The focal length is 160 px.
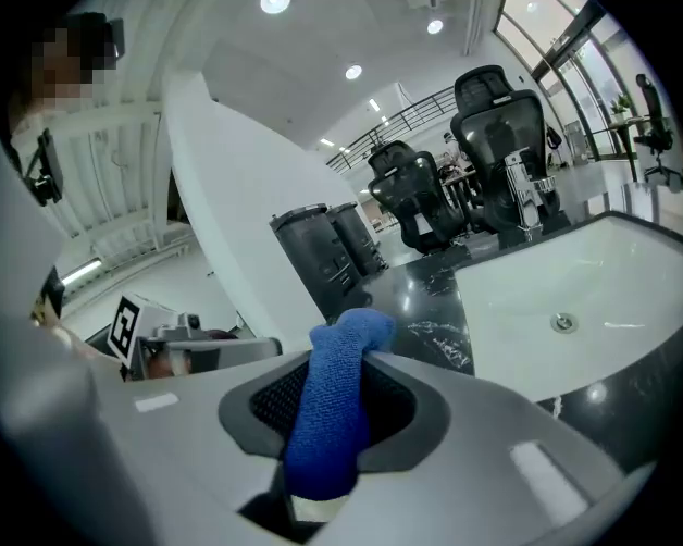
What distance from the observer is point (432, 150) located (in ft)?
13.20

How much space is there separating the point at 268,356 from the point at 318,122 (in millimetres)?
7104

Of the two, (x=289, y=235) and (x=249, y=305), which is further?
(x=289, y=235)

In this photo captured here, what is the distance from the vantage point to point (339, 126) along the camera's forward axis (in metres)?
4.91

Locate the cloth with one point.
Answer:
(332, 414)

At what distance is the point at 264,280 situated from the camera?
0.64 metres

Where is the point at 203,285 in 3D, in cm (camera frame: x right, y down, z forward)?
(-317.8, 29.5, 312.9)

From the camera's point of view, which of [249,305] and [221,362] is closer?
[221,362]

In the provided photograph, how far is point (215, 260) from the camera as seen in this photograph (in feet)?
2.08

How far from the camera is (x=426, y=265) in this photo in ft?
1.27

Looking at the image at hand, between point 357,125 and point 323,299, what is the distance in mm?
6820

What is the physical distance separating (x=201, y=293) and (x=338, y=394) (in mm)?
4360

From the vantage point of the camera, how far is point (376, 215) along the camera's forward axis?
20.191ft

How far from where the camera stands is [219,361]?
107mm

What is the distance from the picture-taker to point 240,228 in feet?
1.99

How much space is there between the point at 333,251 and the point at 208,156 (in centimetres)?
98.5

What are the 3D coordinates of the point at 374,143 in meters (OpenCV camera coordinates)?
(1.175, -4.562, 4.812)

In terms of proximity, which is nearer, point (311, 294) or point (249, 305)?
point (249, 305)
